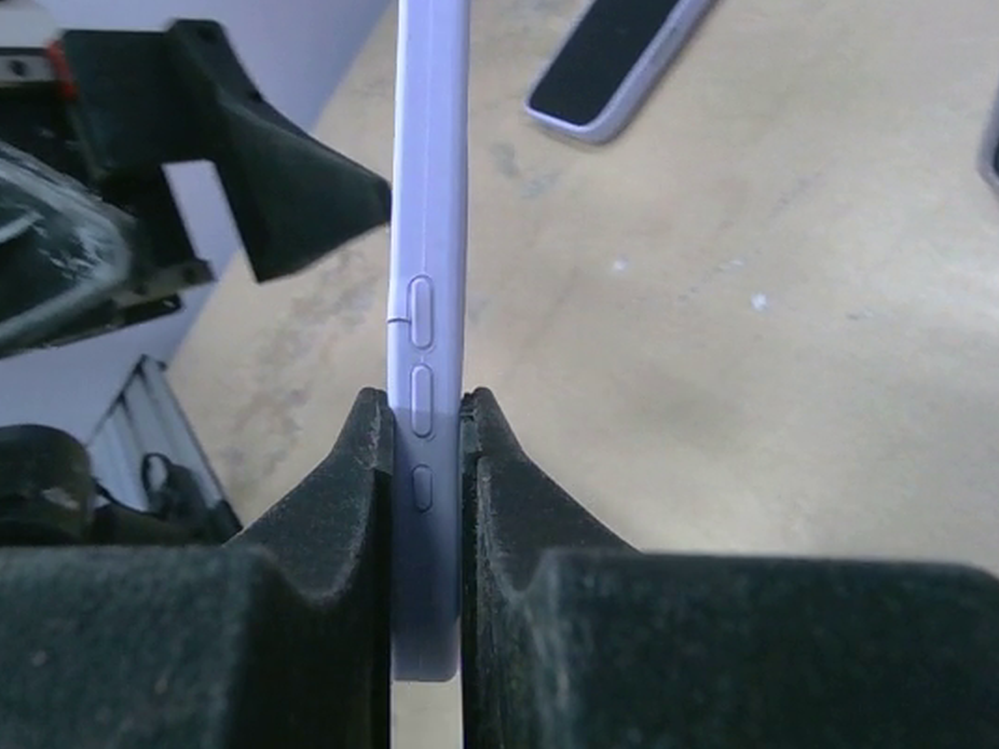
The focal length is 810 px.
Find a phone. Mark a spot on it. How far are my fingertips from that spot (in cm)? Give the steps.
Where the fingertips would meet: pixel (429, 405), depth ≈ 15.0 cm
Phone: pixel (425, 323), depth ≈ 12.6 cm
Forward = object depth − fingertip depth = 12.6 − 15.0 = -2.4 cm
Right of the fingertips ≈ 0.0 cm
Down from the fingertips ≈ -1.5 cm
Total distance = √(forward² + right² + down²) = √((-2.4)² + 0.0² + (-1.5)²) = 2.8 cm
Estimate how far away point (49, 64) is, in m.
0.26
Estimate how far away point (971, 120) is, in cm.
25.4
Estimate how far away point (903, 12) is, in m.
0.29
